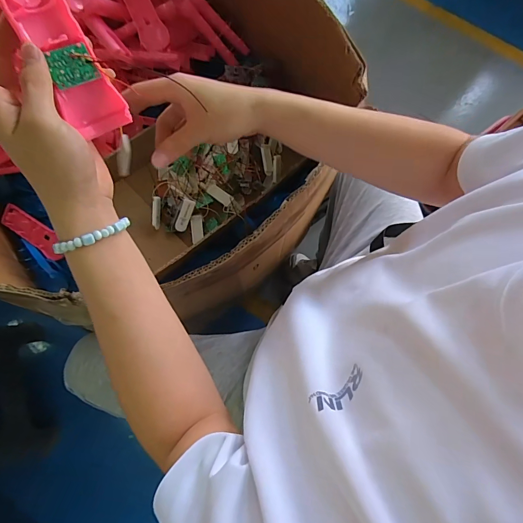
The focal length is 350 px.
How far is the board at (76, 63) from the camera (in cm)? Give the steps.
Endpoints: (49, 72), (92, 58)
Actual size: about 3.4 cm
Size in the image = sqrt((92 - 49)^2 + (72 - 58)^2) = 45 px
Distance = focal length * actual size / size in the image = 350 * 3.4 / 45 = 26.4 cm
